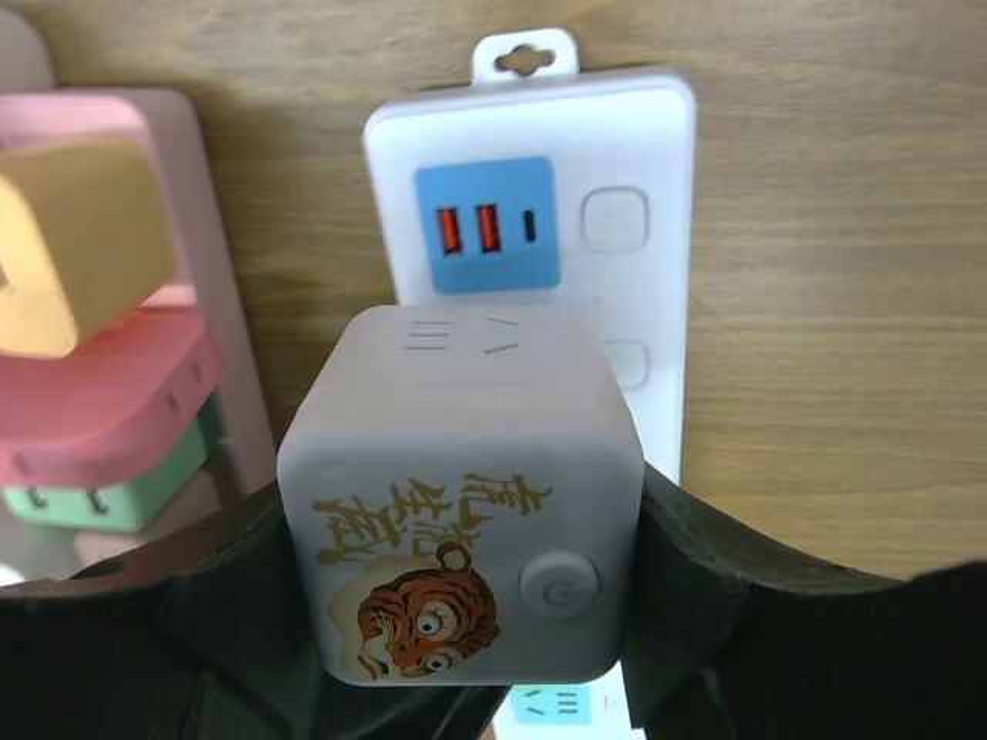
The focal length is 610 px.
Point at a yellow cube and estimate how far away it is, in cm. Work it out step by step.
Position in the image: (87, 253)
Edges: (87, 139), (87, 339)
Size in pixels = 339 - 139 = 200 px
True size ≈ 4.7 cm
Depth = focal length × true size / size in pixels = 610 × 4.7 / 200 = 14.3 cm
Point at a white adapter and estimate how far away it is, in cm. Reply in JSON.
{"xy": [460, 461], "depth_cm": 8.9}
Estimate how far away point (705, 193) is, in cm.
16.8
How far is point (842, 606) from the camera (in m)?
0.04
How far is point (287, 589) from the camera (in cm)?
10.1
